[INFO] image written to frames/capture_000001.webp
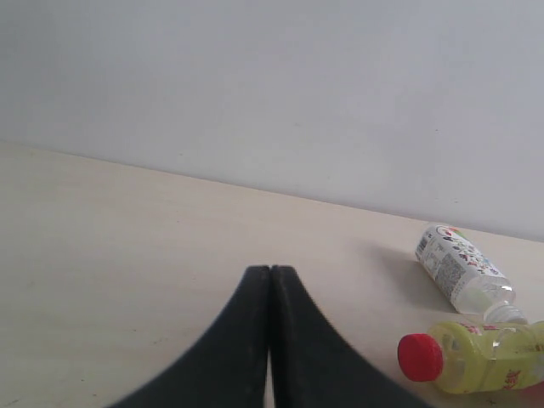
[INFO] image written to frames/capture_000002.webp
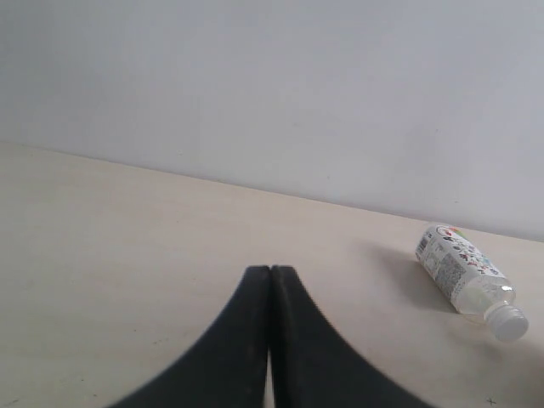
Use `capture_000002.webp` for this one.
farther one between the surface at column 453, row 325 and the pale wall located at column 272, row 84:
The pale wall located at column 272, row 84
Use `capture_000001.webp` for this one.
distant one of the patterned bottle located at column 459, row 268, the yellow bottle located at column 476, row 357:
The patterned bottle
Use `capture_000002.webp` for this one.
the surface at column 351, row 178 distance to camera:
72.7 cm
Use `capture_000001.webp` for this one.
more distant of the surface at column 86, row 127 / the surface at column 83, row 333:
The surface at column 86, row 127
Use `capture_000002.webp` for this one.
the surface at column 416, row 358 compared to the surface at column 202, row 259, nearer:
The surface at column 416, row 358
